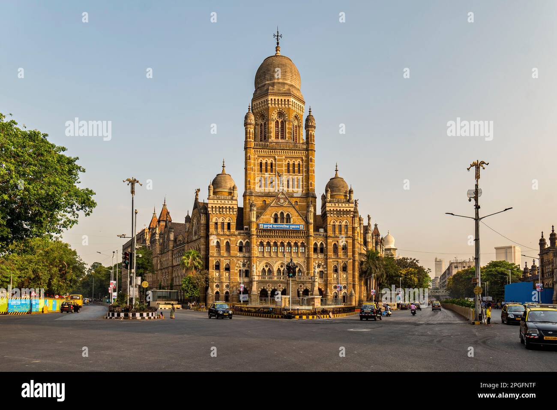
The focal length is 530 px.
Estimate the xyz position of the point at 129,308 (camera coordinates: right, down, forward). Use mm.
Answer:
(-12850, 8904, 45344)

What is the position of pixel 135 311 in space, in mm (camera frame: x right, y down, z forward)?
(-12197, 9061, 44844)

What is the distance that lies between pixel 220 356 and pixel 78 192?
901 inches

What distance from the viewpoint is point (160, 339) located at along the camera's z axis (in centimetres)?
2200

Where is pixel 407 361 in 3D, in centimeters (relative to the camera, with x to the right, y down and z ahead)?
(367, 446, 1502)

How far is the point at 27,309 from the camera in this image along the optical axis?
187ft

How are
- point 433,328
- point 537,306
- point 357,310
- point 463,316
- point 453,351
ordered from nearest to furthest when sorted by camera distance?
1. point 453,351
2. point 537,306
3. point 433,328
4. point 463,316
5. point 357,310

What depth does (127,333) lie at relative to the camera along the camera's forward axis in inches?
1026

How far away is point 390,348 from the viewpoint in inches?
739

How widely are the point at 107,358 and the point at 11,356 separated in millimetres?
2964

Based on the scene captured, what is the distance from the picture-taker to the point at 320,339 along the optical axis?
73.9 feet

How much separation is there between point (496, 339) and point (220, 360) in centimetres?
1407

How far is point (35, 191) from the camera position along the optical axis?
103 ft

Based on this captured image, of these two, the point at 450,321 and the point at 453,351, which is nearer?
the point at 453,351

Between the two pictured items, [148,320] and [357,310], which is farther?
[357,310]

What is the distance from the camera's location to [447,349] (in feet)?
60.6

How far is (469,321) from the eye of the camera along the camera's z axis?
40.3 meters

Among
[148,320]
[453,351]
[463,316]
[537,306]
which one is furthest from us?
[463,316]

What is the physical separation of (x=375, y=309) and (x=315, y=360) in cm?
3109

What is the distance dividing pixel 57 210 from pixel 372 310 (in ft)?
86.6

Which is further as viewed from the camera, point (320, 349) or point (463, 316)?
point (463, 316)

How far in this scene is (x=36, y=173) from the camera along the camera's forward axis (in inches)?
1281

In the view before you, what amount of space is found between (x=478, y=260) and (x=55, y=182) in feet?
96.1
